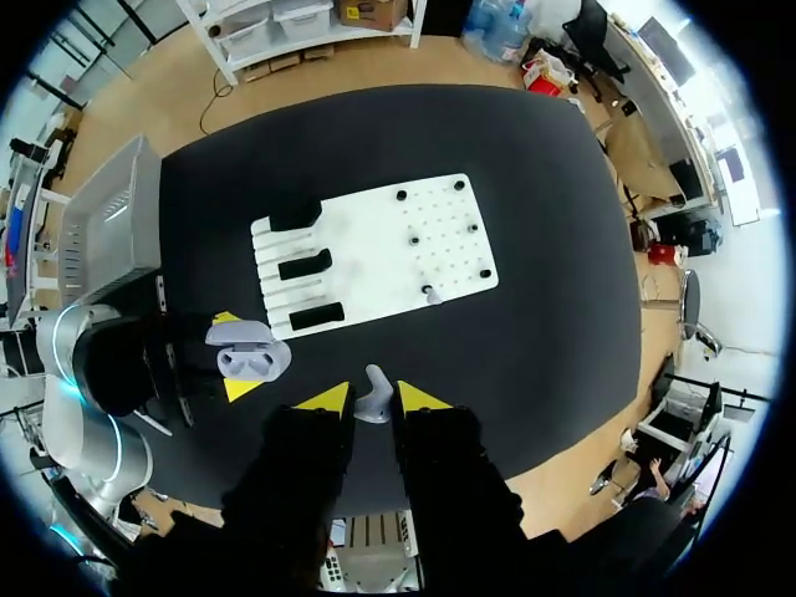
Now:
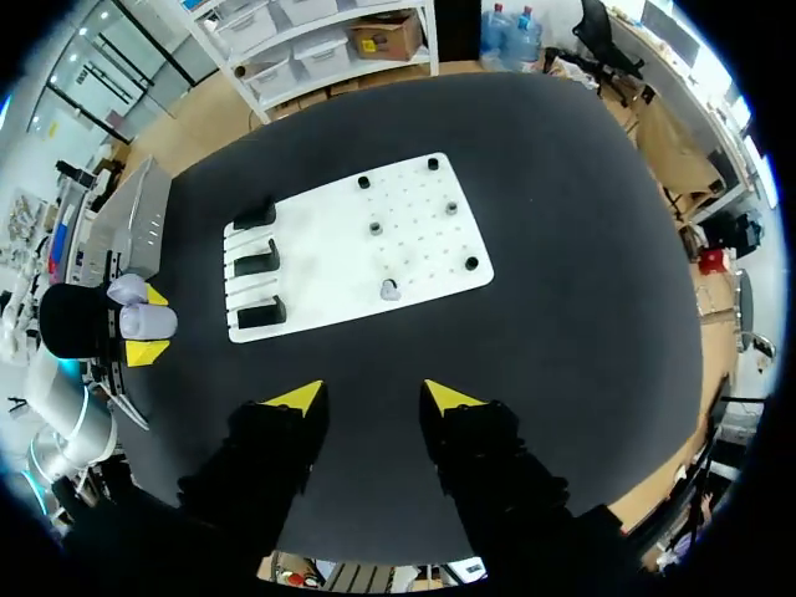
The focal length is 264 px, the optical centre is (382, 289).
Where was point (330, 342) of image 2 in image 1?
[375, 334]
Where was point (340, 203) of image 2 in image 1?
[379, 212]
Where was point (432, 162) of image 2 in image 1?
[458, 184]
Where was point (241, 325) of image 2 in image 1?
[297, 325]
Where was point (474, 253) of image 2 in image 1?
[487, 265]
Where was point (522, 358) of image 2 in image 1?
[514, 341]
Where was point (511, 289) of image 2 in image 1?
[512, 294]
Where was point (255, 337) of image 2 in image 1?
[302, 334]
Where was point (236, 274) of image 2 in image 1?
[283, 277]
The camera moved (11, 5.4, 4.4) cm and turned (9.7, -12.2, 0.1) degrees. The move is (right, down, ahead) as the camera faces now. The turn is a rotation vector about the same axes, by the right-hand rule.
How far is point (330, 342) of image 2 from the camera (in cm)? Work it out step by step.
Same point in image 1: (375, 334)
Lens distortion: small
Without the rotation = (375, 334) rotated by (-9.7, 12.2, -0.1) degrees = (433, 383)
Disparity in x = 433 − 330 = 103 px
Pixels from centre = 433 − 382 = 51 px
Depth = (focal length × move right − pixels from centre × move ahead) ÷ disparity = (264 × 11 − 51 × 4.4) ÷ 103 = (2904 − 224.4) ÷ 103 = 2679.6 ÷ 103 = 26.0 cm
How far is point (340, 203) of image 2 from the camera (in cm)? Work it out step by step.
Same point in image 1: (379, 212)
Lens distortion: small
Without the rotation = (379, 212) rotated by (-9.7, 12.2, -0.1) degrees = (435, 258)
Disparity in x = 435 − 340 = 95 px
Pixels from centre = 435 − 382 = 53 px
Depth = (focal length × move right − pixels from centre × move ahead) ÷ disparity = (264 × 11 − 53 × 4.4) ÷ 95 = (2904 − 233.2) ÷ 95 = 2670.8 ÷ 95 = 28.1 cm
